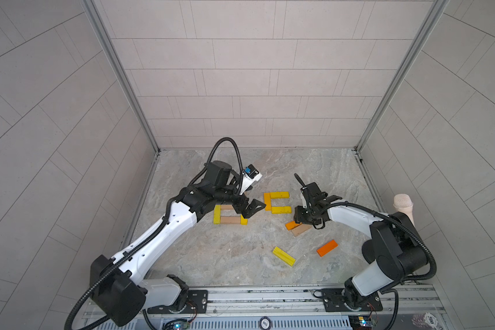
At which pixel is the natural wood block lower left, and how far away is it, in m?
(225, 220), 0.943 m
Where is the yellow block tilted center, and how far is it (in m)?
(289, 259), 0.819 m
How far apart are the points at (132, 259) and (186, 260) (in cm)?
46.9
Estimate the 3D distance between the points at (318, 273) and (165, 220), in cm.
63.4
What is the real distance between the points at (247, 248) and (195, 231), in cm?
23.6
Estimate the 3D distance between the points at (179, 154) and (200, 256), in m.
0.59
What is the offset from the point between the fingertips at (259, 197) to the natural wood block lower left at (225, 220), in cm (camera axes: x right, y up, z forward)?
-14.0, -13.2, 21.3
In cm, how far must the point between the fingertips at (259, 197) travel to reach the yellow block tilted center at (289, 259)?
29.4
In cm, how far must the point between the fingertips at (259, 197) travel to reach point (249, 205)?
9.7
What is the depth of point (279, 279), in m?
0.80
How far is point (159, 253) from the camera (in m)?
0.46
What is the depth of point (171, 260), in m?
0.84
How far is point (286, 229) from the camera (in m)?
0.92
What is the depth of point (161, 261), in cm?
83.6
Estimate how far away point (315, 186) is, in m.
0.76
